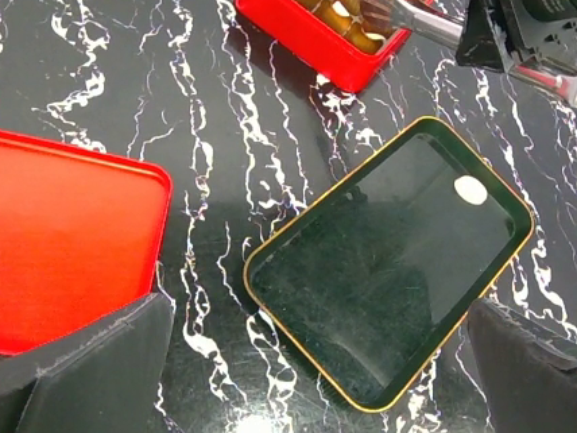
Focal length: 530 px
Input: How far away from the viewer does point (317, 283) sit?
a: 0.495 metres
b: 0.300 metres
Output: a
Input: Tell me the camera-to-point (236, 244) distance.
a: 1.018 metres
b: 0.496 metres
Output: b
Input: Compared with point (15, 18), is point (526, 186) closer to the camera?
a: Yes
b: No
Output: b
